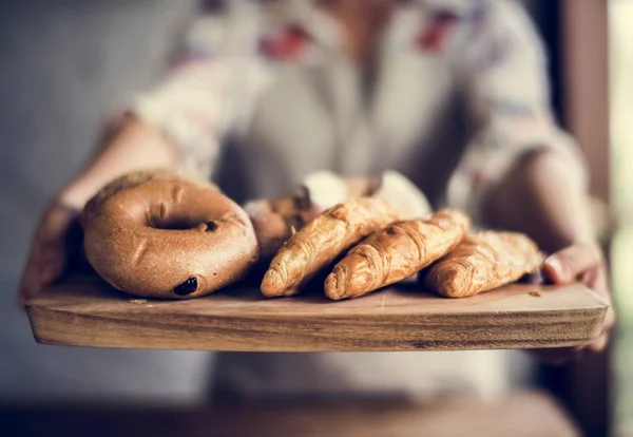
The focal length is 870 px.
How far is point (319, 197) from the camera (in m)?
0.609
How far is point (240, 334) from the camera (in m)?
0.517
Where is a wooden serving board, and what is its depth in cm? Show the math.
Pixel: (318, 320)
Opposite edges: (31, 320), (600, 320)
Apparent size = 600 − 31 = 569 px
Physical size ≈ 34.1 cm
Depth = focal length × physical size / apparent size = 870 × 34.1 / 569 = 52.1 cm
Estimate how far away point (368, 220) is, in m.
0.571
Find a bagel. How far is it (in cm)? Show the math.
Pixel: (168, 235)
Opposite edges: (81, 221), (256, 250)
Apparent size = √((256 − 81)² + (250 − 221)²) = 177 px
Physical size ≈ 11.2 cm
Depth = focal length × physical size / apparent size = 870 × 11.2 / 177 = 55.1 cm
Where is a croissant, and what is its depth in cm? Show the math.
Pixel: (396, 253)
Opposite edges: (325, 289), (467, 217)
Apparent size = √((467 − 325)² + (289 − 217)²) = 159 px
Physical size ≈ 9.9 cm
Depth = focal length × physical size / apparent size = 870 × 9.9 / 159 = 54.2 cm
